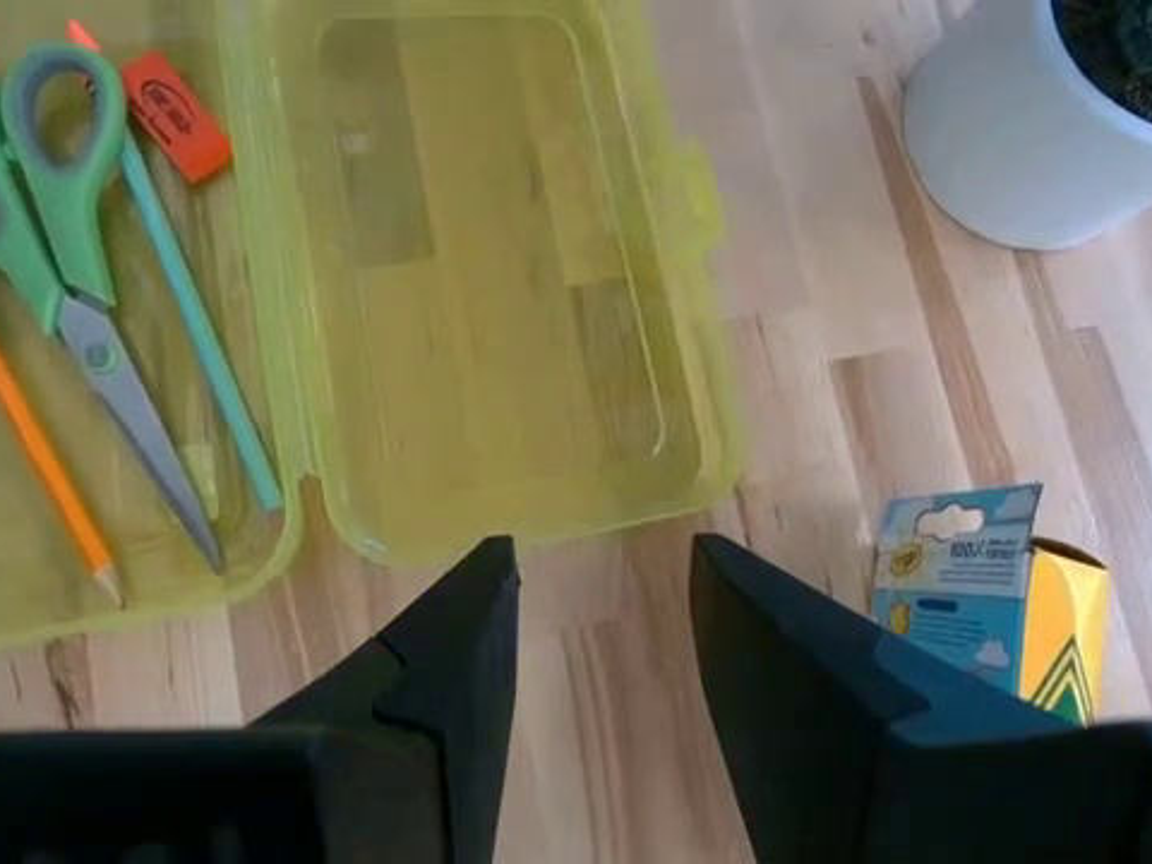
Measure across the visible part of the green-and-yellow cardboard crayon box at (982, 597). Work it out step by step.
Real size ~ 7.1 cm
Edges: (873, 587), (1107, 609)
Apparent size = sqrt((1107 - 873)**2 + (609 - 587)**2) = 235 px
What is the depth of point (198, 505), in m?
0.254
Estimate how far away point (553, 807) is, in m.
0.254
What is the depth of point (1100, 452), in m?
0.296
